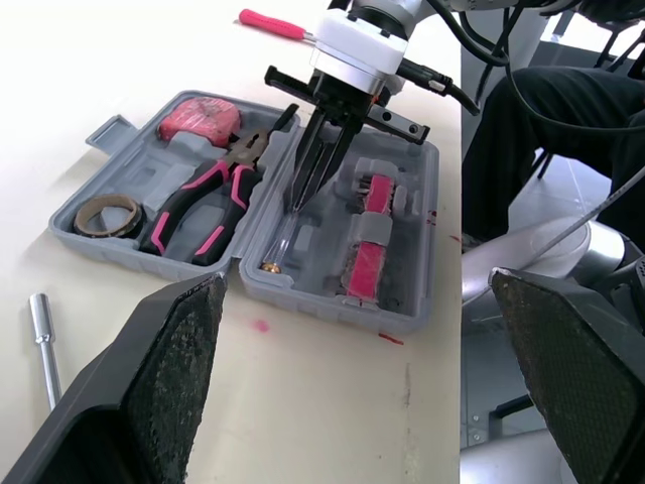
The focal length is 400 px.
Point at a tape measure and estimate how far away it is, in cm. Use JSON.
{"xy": [199, 115], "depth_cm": 33.9}
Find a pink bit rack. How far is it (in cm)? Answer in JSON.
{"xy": [366, 270], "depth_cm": 25.2}
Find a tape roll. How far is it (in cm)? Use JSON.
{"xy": [111, 213], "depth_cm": 26.5}
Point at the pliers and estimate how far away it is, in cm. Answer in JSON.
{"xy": [235, 205], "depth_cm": 27.5}
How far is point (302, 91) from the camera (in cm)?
26.7
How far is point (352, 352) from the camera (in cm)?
23.2
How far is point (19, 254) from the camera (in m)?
0.247
